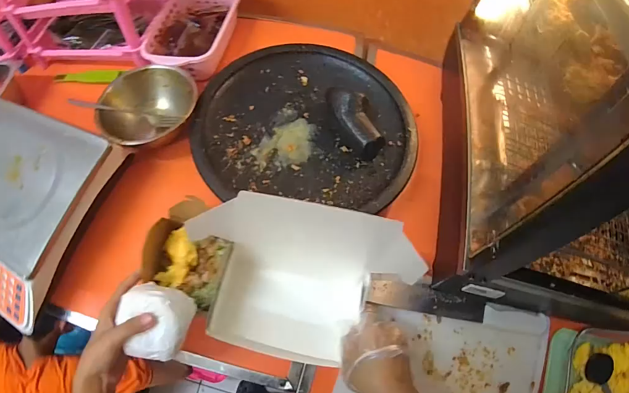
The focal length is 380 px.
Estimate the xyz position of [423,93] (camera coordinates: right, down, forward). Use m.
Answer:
(0.214, -0.199, 0.697)

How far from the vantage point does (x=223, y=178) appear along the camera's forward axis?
54.3 cm

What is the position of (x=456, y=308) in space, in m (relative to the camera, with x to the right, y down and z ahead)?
(0.218, 0.160, 0.524)

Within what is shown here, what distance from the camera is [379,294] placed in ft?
1.697

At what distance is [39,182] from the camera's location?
446 millimetres

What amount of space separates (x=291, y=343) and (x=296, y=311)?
0.045 metres

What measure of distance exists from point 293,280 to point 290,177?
170 mm

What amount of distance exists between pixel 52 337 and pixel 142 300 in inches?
25.11

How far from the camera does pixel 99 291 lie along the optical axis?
0.544 m

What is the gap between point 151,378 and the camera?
815mm

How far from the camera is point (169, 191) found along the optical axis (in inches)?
25.11

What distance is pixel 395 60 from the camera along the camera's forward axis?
738mm

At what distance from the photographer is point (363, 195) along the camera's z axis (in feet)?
1.791

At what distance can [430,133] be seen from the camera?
657mm

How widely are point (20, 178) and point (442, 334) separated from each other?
674mm

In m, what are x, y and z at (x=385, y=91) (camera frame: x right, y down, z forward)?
(0.124, -0.180, 0.629)
